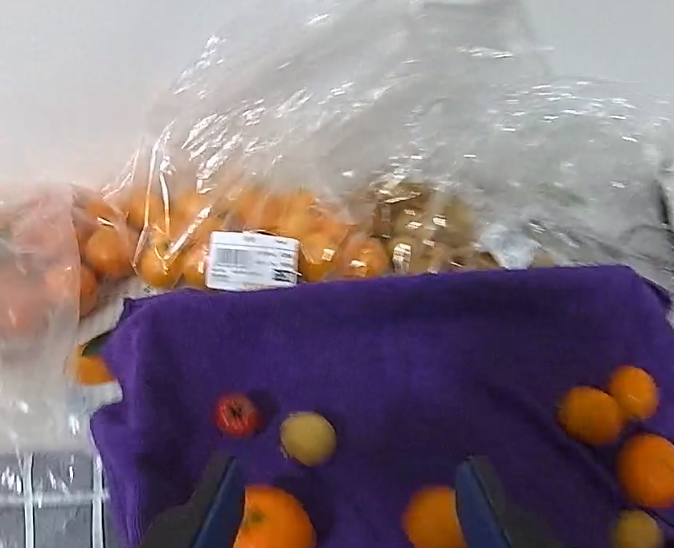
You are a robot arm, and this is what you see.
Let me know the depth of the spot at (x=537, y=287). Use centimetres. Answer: About 30.4cm
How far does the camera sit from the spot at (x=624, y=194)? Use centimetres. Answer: About 38.9cm
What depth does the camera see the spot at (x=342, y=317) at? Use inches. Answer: About 11.3in
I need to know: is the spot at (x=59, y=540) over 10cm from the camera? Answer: Yes
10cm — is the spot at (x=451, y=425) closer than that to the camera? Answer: No
